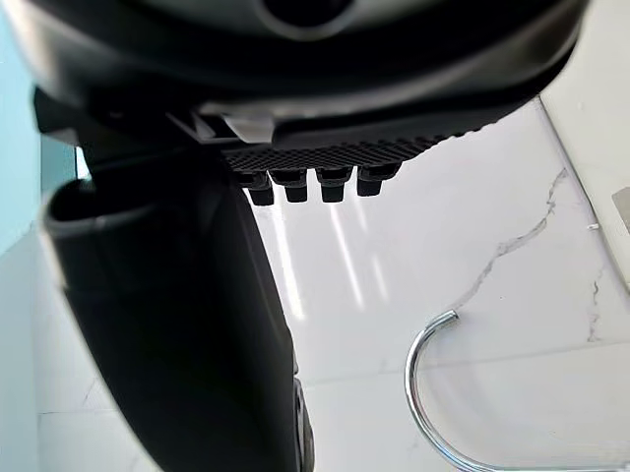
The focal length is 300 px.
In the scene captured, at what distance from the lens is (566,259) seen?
1.353 ft

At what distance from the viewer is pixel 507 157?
1.506 ft

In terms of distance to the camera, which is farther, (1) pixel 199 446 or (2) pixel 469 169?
(2) pixel 469 169

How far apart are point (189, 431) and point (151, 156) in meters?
0.05

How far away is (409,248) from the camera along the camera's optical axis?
52.1 cm

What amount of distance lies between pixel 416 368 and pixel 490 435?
132 mm

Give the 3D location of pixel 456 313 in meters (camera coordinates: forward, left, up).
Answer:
(0.468, -0.214, -0.114)

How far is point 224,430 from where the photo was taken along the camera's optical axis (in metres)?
0.06

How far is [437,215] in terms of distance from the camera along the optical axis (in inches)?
19.78

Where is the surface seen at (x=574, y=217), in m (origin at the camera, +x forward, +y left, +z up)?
(0.412, -0.354, 0.033)

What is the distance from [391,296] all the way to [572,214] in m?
0.29

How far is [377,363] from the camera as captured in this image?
531 millimetres

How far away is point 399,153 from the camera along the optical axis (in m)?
0.07

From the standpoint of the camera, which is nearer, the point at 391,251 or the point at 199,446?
the point at 199,446

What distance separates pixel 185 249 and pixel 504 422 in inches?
21.63

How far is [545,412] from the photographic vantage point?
1.342 ft

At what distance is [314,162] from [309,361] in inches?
22.87

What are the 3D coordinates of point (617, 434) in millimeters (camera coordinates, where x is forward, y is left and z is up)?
(367, -383, -249)

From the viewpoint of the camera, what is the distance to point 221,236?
0.178ft

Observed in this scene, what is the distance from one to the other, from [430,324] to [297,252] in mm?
298

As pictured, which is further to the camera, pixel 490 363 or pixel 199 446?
pixel 490 363
